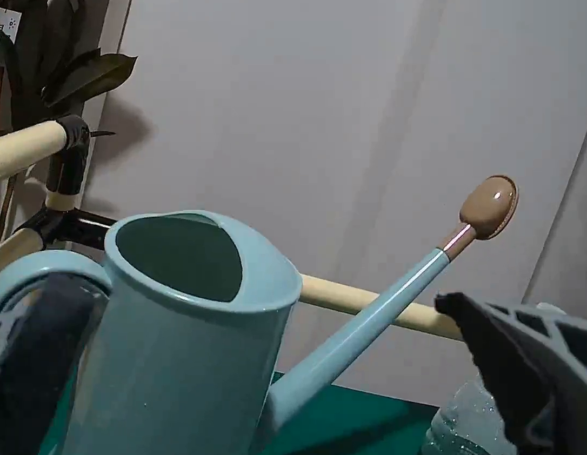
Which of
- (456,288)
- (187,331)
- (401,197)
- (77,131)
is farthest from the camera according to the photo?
(456,288)

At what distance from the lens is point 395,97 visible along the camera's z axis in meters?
1.470

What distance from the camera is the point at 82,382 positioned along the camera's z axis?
28.5 centimetres

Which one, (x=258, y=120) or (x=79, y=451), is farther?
(x=258, y=120)

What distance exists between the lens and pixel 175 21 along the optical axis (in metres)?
1.382

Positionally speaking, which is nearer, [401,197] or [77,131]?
[77,131]

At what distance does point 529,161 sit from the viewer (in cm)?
139.1

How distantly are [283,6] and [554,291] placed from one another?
4.169 feet

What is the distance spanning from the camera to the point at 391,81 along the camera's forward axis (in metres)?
1.466

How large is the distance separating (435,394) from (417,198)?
2.032 ft

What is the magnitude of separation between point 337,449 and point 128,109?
3.956ft

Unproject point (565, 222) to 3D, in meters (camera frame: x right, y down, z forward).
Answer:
(0.877, -0.001, 1.663)

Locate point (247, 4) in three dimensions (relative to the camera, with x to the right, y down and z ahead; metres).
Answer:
(-0.128, -0.608, 1.379)

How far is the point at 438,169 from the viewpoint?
1383 millimetres

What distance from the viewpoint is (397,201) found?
1.405 meters

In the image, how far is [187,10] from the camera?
1.375 meters

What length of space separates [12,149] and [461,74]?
119.8 centimetres
